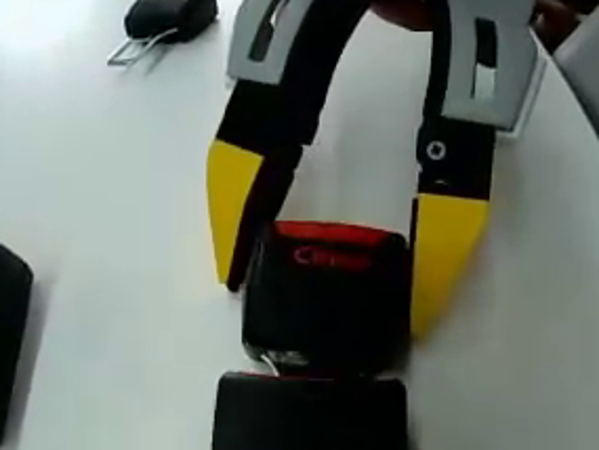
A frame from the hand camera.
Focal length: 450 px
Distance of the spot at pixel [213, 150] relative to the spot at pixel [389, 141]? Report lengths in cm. 8.6 cm
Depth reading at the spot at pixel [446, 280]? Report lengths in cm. 12.8 cm
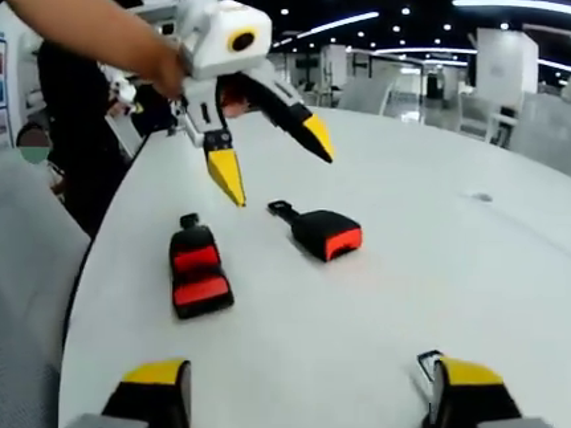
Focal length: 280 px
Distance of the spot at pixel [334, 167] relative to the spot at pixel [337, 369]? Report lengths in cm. 44.8 cm
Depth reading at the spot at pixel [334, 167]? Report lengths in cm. 56.2 cm
